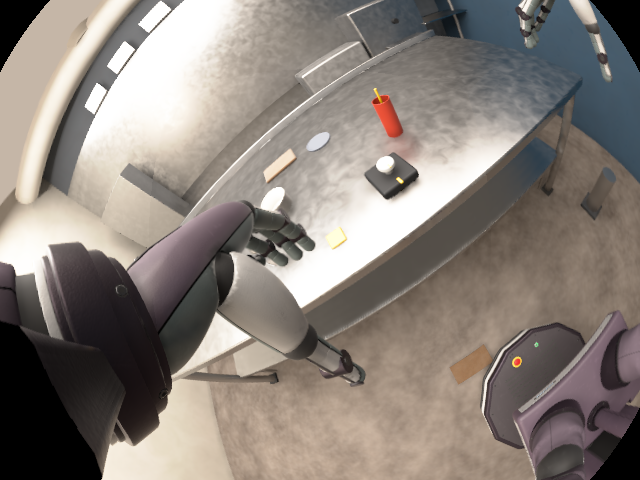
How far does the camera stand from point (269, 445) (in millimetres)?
1159

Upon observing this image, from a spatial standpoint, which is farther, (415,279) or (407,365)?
(407,365)

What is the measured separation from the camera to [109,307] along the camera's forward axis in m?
0.030

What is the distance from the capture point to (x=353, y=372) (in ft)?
0.421

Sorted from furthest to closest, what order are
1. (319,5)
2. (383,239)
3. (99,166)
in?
(99,166), (319,5), (383,239)

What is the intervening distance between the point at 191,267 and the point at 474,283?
54.12 inches

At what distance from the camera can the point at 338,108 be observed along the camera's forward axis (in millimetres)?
962

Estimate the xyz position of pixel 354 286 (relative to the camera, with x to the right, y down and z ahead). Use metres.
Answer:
(0.175, 0.236, 1.080)

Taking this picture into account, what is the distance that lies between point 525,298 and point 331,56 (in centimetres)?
206.0

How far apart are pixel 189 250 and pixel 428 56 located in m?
1.420

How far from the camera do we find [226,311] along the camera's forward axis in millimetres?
77

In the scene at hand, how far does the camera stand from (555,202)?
0.829m

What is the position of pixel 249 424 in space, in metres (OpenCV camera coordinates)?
(-0.611, 1.600, 1.340)

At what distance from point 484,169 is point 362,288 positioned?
781mm

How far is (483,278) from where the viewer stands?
101.0 cm

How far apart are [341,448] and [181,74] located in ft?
9.772

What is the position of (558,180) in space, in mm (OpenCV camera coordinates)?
(1719, -429, 839)

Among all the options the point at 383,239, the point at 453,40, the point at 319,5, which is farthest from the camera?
the point at 319,5

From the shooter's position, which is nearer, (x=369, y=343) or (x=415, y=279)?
(x=415, y=279)

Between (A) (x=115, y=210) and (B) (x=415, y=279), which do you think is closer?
(B) (x=415, y=279)

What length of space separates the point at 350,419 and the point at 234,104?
2526mm

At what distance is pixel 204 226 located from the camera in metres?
0.082

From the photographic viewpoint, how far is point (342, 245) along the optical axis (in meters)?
0.581
